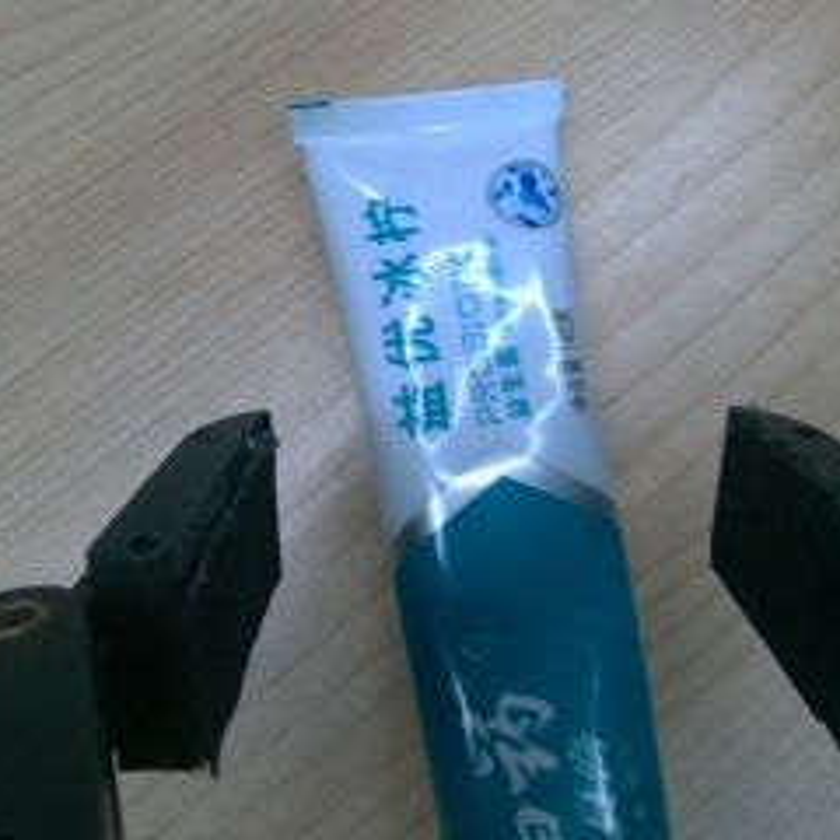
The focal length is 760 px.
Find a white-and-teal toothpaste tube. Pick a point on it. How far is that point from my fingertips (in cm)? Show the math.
Where the fingertips would meet: pixel (485, 470), depth ≈ 11.4 cm
White-and-teal toothpaste tube: pixel (484, 456), depth ≈ 11.3 cm
Forward = object depth - fingertip depth = 11.3 - 11.4 = -0.1 cm
Right of the fingertips ≈ 0.0 cm
Down from the fingertips ≈ -0.2 cm
Distance = √(forward² + right² + down²) = √((-0.1)² + 0.0² + (-0.2)²) = 0.2 cm
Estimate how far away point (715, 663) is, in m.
0.125
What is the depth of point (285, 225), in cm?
13.6
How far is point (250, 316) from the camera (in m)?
0.136
